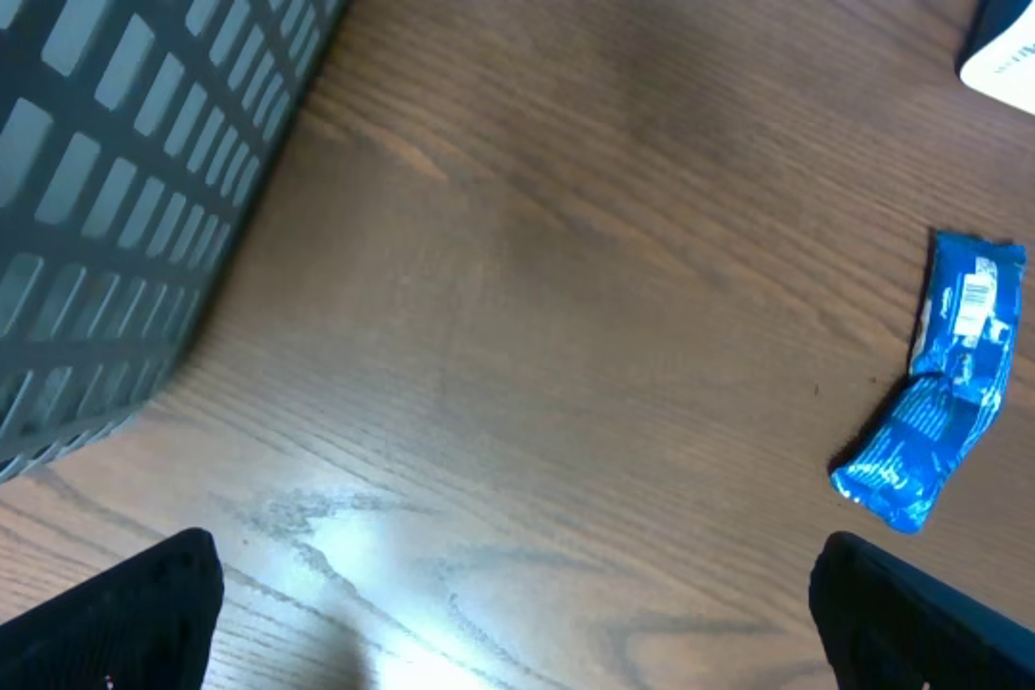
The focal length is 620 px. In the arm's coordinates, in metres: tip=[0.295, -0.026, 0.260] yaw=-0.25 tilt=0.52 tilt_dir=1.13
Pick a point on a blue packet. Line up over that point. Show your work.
Blue packet: at (943, 411)
Where the gripper would land: (459, 426)
Offset right in the picture ≈ 0.286 m
Offset up in the picture ≈ 0.012 m
Picture right, in the arm's axes = (cos(yaw), sin(yaw)) = (cos(-0.25), sin(-0.25)) = (0.969, -0.247)
Picture up, in the arm's axes = (-sin(yaw), cos(yaw)) = (0.247, 0.969)
Move = offset right · picture right + offset up · picture up = 0.286 · (0.969, -0.247) + 0.012 · (0.247, 0.969) = (0.280, -0.059) m
Target = tip + move = (0.295, -0.026) + (0.280, -0.059) = (0.575, -0.085) m
Distance to move = √(0.280² + (-0.059)²) = 0.286 m
Lined up before moving (within 0.02 m)? 0.286 ≥ 0.02, so no
